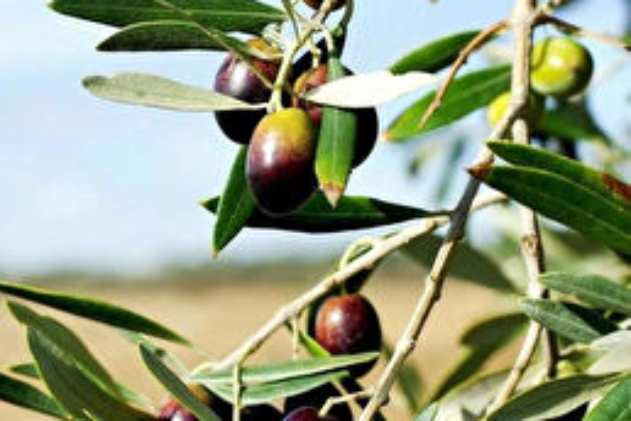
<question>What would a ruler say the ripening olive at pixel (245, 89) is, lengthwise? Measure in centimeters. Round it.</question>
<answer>2 cm.</answer>
